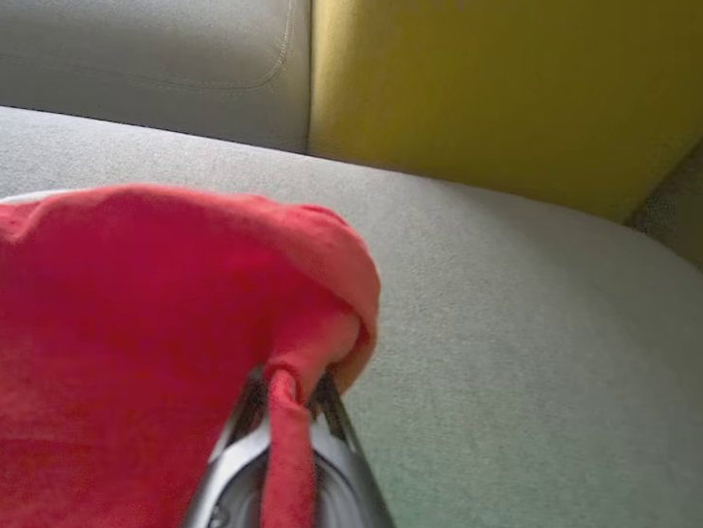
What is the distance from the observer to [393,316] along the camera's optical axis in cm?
25.3

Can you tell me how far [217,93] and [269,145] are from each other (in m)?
0.07

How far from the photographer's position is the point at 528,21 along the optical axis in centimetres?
34.6

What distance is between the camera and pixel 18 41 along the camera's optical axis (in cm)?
39.6

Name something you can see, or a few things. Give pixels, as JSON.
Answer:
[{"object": "garment", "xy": [3, 381]}]

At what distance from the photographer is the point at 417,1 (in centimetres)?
34.3

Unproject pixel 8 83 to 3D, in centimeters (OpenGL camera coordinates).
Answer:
(-30.7, 16.4, -39.6)

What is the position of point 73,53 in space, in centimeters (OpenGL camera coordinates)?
(-25.1, 19.3, -41.0)

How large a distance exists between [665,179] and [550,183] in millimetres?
99

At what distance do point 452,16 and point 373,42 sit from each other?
0.06 m

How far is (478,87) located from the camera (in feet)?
1.24

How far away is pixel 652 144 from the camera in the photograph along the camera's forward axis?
16.55 inches

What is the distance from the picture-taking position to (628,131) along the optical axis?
0.41m

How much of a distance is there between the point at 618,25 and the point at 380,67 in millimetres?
157

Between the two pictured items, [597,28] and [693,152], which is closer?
[597,28]

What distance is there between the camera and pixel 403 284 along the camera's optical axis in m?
0.27
